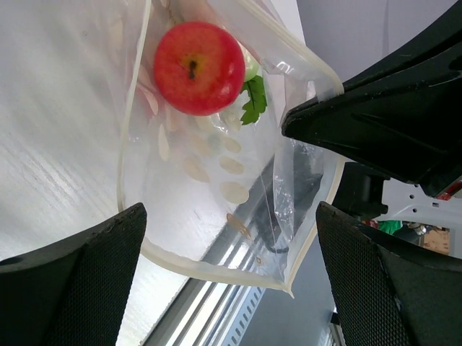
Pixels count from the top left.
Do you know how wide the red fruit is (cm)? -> about 8.0 cm
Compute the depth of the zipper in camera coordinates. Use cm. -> about 24.1 cm
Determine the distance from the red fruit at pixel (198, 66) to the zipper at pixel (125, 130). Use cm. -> about 8.3 cm
